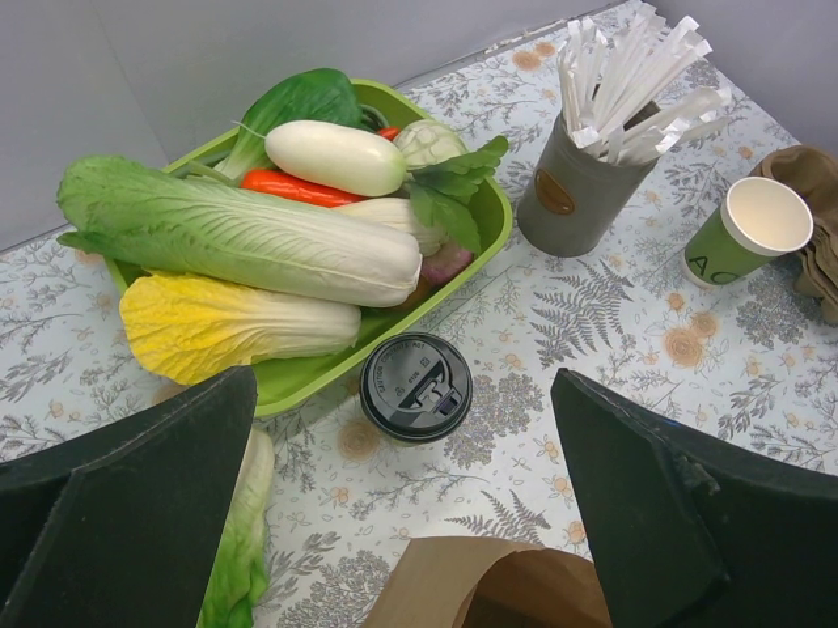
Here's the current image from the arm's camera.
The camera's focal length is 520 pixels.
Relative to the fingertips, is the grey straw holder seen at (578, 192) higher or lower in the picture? higher
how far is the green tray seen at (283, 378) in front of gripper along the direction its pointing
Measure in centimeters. 19.0
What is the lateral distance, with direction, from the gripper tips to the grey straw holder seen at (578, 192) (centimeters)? right by 16.4
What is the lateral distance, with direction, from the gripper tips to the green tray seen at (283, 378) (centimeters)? left by 12.0
